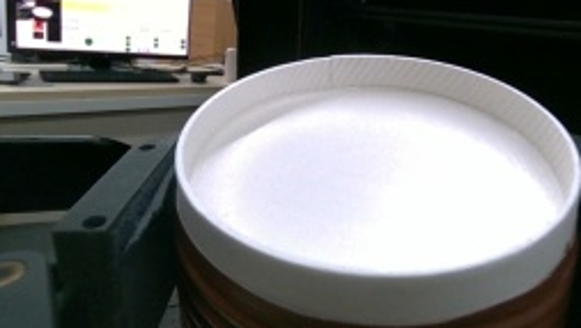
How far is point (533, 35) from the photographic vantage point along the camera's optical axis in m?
1.107

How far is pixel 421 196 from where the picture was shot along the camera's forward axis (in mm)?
84

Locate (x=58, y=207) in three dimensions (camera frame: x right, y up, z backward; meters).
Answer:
(-0.458, -0.085, -1.017)

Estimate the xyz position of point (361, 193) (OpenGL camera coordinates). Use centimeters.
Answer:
(1.2, -0.5, -8.5)

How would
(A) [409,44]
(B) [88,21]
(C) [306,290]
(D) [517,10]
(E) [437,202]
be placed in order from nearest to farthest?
1. (C) [306,290]
2. (E) [437,202]
3. (D) [517,10]
4. (A) [409,44]
5. (B) [88,21]

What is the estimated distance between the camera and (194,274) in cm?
7.5

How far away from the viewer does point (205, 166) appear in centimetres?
9.0

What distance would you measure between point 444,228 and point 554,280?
0.017m

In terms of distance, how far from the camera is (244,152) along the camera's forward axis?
0.310 ft

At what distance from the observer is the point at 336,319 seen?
0.204ft

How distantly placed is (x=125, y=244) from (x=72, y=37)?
1889 mm

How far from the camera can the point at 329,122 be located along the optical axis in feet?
0.341

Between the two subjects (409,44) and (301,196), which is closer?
(301,196)

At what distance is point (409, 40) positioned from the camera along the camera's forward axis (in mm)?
1383

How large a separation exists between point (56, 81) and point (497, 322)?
1738 millimetres

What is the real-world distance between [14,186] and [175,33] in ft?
3.712

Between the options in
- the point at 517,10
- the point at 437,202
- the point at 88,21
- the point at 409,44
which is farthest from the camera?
the point at 88,21

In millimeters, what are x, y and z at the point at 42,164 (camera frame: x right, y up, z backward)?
(-450, 1, -929)

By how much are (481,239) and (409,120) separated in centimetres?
3.6

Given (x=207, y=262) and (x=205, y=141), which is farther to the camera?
(x=205, y=141)

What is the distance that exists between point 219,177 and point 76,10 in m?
1.869

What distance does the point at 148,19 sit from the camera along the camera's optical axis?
6.121 feet

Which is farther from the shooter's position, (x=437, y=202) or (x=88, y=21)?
(x=88, y=21)
